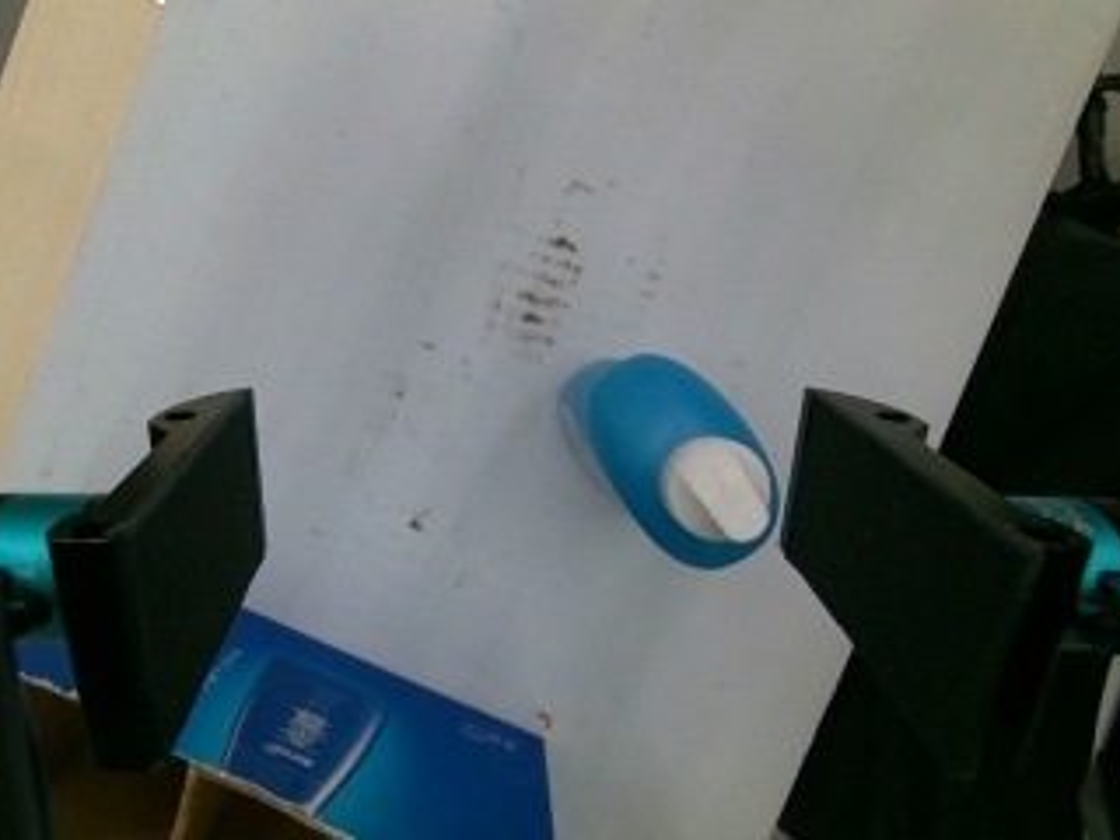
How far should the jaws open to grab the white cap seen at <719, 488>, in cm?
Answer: 3.1 cm.
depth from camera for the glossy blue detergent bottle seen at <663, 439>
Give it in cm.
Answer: 26.0 cm.
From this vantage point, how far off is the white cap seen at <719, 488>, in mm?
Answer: 237 mm.
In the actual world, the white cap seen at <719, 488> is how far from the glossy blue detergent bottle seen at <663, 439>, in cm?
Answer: 2.9 cm.
